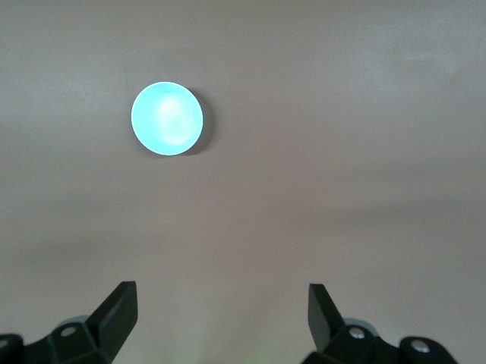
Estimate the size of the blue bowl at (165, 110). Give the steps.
Physical size ≈ 12.2 cm
Opposite edges: (167, 82), (167, 155)
Apparent size = 155 − 82 = 73 px
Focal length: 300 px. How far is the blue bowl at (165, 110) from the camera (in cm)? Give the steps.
Distance = focal length × physical size / apparent size = 300 × 12.2 / 73 = 50.1 cm
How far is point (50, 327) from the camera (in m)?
0.63
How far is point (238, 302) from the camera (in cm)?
61.4
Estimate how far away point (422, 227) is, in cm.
57.1
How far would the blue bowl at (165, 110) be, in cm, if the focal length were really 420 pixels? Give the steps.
Distance = focal length × physical size / apparent size = 420 × 12.2 / 73 = 70.2 cm
